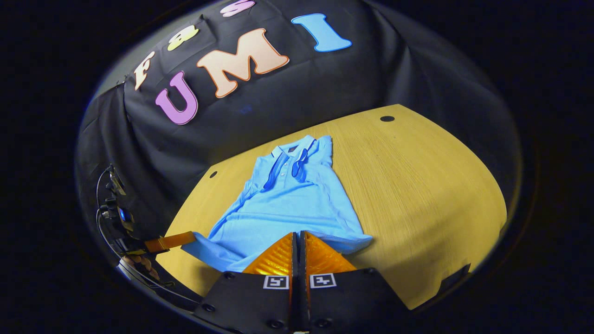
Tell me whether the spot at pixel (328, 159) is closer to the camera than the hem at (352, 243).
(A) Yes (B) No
(B)
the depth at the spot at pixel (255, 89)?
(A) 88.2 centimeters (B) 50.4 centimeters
(B)
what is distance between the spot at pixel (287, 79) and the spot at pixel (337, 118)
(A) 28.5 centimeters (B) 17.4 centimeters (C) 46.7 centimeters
(A)
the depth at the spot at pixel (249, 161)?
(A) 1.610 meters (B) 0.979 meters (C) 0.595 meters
(C)
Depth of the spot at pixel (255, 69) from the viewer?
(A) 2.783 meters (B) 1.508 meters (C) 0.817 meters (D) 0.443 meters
(D)
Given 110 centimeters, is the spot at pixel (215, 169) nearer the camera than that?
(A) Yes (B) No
(A)
